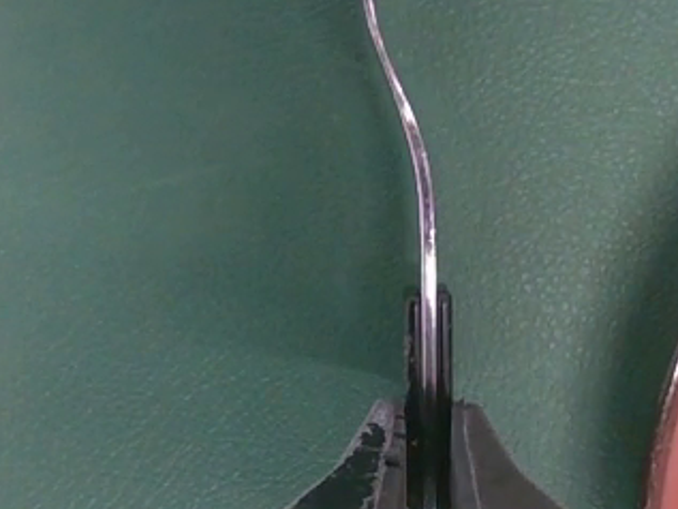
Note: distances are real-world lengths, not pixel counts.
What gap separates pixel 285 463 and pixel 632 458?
0.228ft

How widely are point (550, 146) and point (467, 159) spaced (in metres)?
0.02

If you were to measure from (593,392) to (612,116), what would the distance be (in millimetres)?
53

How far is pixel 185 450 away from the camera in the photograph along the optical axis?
16.6 centimetres

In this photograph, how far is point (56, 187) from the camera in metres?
0.16

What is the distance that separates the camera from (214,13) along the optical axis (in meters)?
0.16

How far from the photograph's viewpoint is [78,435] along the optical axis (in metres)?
0.17

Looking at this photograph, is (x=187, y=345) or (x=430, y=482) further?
(x=187, y=345)

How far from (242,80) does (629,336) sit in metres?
0.09

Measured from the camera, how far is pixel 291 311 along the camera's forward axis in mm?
163

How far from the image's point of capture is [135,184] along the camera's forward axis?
16.3 centimetres

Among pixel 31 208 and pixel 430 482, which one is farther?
pixel 31 208

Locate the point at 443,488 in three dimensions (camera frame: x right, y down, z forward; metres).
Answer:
(0.018, 0.040, 0.138)

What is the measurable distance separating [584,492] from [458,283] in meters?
0.05

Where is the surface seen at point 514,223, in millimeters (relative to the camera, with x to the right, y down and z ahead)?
(34, -6, 158)

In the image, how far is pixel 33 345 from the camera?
16.7 cm

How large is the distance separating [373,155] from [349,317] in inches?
1.23

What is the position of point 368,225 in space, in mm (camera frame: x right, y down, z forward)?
(6, -5, 160)

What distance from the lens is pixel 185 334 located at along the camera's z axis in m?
0.17

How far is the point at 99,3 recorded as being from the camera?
160 millimetres
